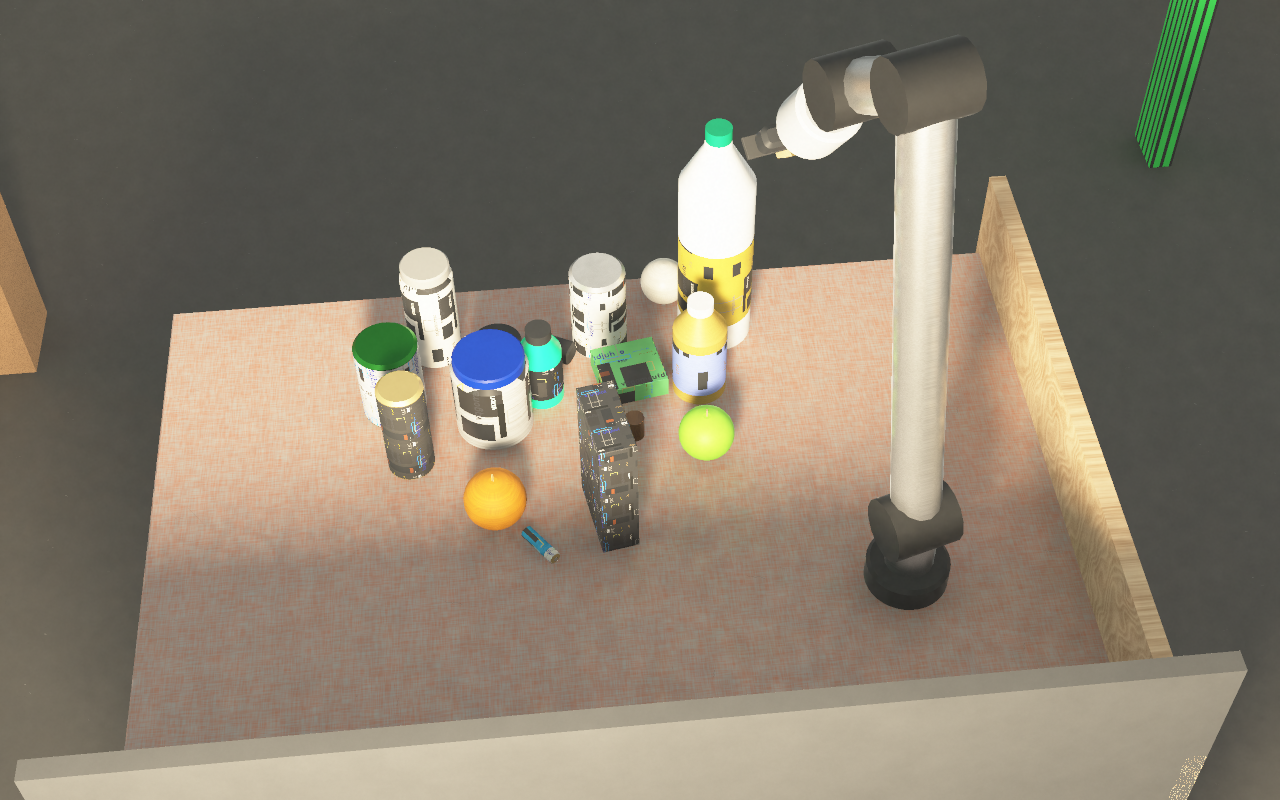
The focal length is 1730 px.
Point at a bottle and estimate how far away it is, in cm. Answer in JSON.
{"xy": [699, 351], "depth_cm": 196.0}
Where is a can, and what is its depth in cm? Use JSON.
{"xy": [597, 302], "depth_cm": 199.8}
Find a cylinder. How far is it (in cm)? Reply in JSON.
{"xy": [636, 424], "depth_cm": 197.2}
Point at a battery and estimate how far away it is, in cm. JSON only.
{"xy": [540, 544], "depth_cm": 188.3}
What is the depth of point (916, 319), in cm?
159.2
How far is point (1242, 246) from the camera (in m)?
3.33
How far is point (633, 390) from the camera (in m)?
2.02
